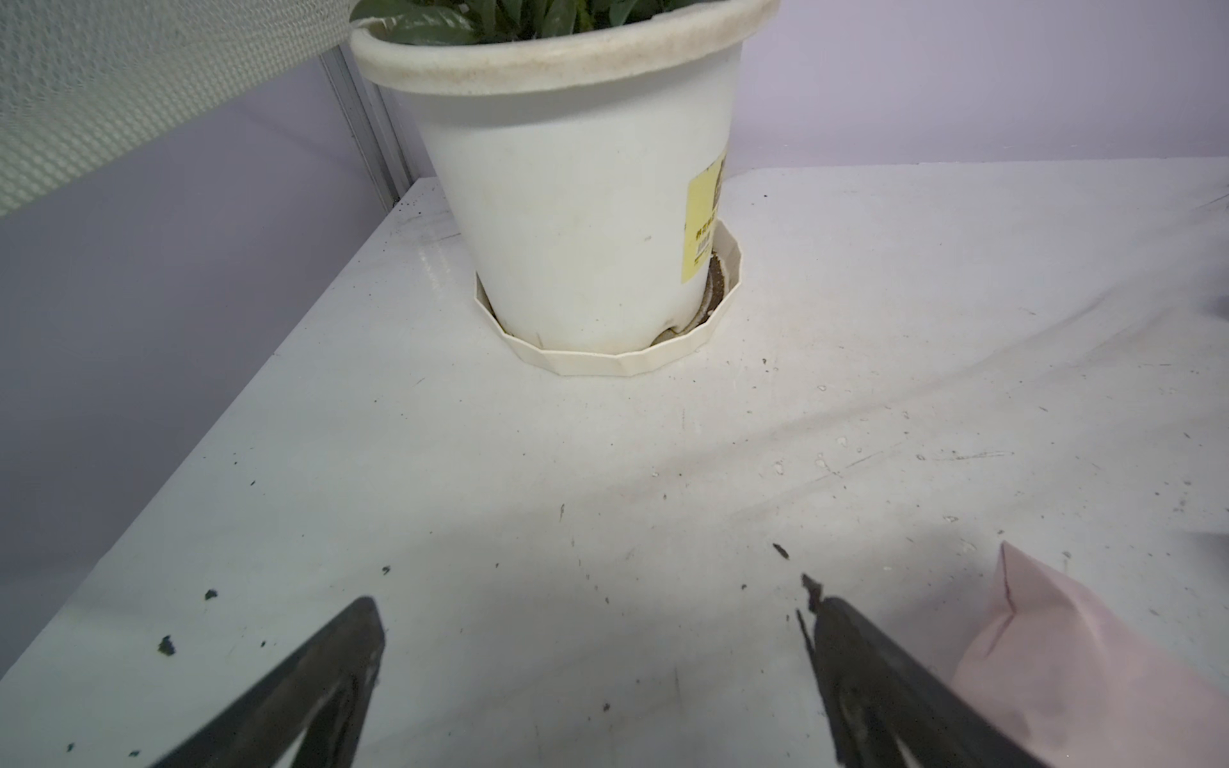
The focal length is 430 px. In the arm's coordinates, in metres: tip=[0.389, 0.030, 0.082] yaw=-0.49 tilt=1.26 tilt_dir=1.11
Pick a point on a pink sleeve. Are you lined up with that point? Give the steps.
Pink sleeve: pixel (1064, 657)
Where the gripper would land if lowered vertically: (623, 696)
Gap right in the image ≈ 0.111 m
Gap up in the image ≈ -0.002 m
Image right, in the arm's axes = (cos(yaw), sin(yaw)) = (cos(-0.49), sin(-0.49)) = (0.882, -0.471)
Image up, in the arm's axes = (-sin(yaw), cos(yaw)) = (0.471, 0.882)
Move = gap right * image right + gap up * image up = 0.111 * (0.882, -0.471) + (-0.002) * (0.471, 0.882) = (0.097, -0.054) m
Target = tip + move = (0.389, 0.030) + (0.097, -0.054) = (0.486, -0.024) m
Length of the move = sqrt(0.097^2 + (-0.054)^2) = 0.111 m
Lined up (within 0.02 m)? 0.111 >= 0.02, so no
